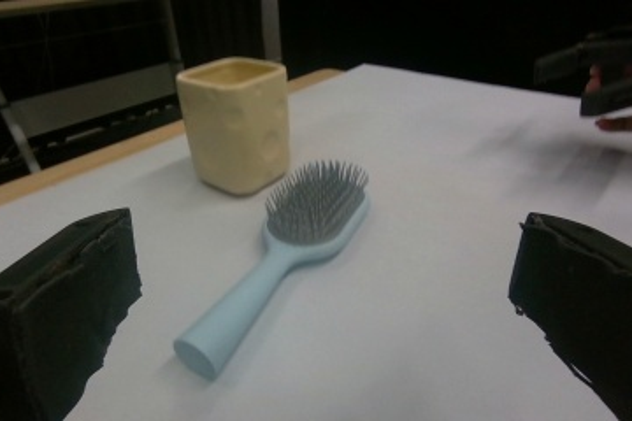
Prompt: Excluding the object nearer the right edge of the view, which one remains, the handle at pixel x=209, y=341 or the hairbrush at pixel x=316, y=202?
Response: The handle.

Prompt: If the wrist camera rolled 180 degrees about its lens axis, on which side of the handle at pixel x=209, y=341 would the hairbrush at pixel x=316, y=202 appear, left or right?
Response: Left.

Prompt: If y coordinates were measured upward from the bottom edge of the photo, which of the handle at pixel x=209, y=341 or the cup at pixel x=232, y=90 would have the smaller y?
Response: The handle.

